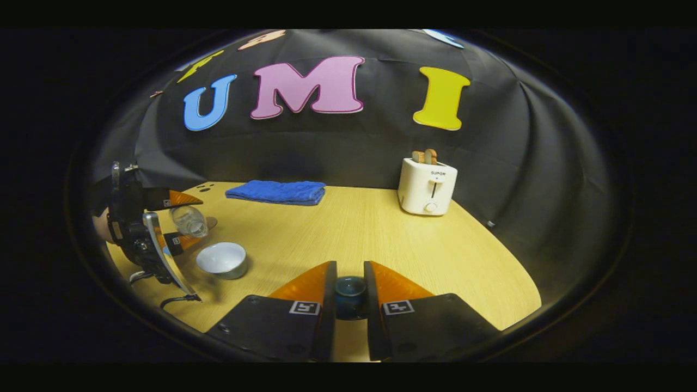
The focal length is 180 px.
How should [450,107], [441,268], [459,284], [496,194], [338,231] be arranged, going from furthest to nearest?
[496,194] → [450,107] → [338,231] → [441,268] → [459,284]

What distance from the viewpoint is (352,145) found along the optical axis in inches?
21.69

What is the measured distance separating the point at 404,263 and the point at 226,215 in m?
0.457

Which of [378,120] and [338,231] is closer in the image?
[338,231]

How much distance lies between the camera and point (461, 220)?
0.417m

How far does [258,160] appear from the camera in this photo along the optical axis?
590mm

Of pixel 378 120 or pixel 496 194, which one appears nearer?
pixel 378 120

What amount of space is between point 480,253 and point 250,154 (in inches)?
31.17

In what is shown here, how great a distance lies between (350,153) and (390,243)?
1.222 ft

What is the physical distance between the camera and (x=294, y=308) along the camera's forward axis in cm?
6.5

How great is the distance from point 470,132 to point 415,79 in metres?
0.273

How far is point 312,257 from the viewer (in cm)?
28.1

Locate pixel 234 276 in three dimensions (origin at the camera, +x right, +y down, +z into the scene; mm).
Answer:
(-169, 127, 191)

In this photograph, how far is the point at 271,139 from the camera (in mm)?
541

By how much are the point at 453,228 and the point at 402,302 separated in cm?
38.3

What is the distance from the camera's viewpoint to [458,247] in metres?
0.300

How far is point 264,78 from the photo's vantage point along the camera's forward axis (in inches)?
15.73

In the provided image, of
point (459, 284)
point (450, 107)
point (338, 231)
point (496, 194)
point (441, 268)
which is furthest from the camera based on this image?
point (496, 194)

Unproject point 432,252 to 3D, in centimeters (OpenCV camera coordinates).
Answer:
(15.8, 11.3, 29.3)

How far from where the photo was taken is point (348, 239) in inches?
13.45

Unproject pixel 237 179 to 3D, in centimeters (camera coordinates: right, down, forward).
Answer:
(-49.3, -10.3, 64.6)

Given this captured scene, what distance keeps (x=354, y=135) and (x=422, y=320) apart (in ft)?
1.841

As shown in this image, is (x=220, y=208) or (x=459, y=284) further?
(x=220, y=208)
